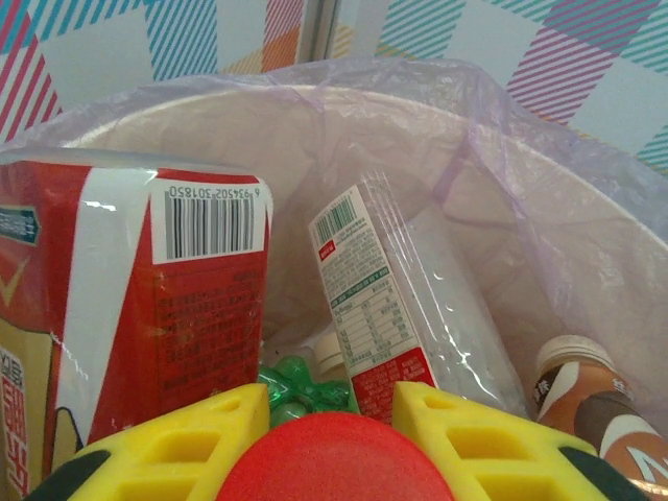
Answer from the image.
Q: how far between the surface at <286, 267> and the surface at <385, 113>
Give it in cm.
A: 9.9
Q: what's the real distance the surface at <425, 415> to the surface at <581, 130>
Give it in cm.
A: 54.7
Q: Tell me if the surface at <164, 437> is nearer to the camera than 13 cm.
A: Yep
